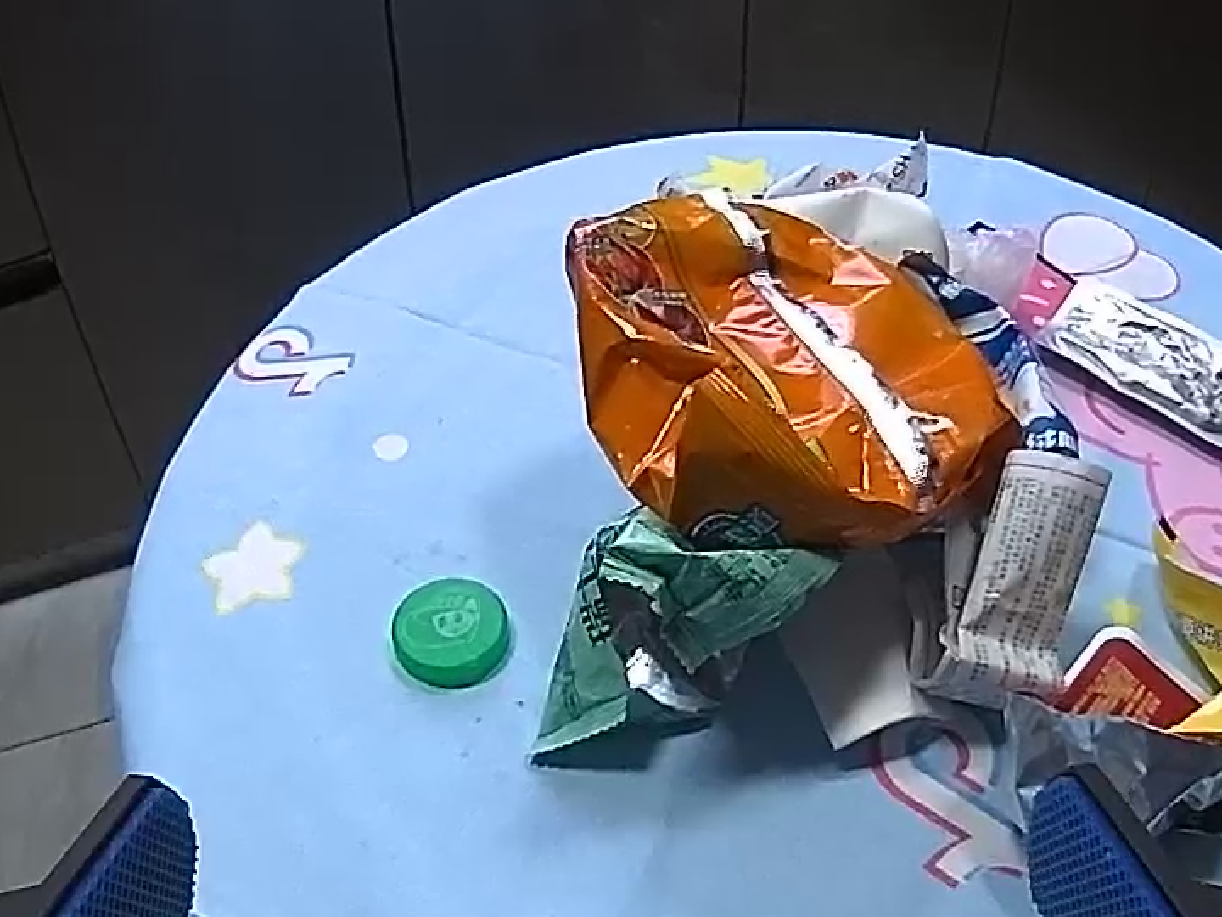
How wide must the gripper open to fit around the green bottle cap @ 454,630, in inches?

1.5 inches

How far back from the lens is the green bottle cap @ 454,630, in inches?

12.4 inches

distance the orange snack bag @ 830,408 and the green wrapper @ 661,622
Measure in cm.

8.1 centimeters

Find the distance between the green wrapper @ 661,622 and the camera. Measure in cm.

25.6 centimeters

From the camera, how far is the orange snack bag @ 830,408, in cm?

28.9 centimeters

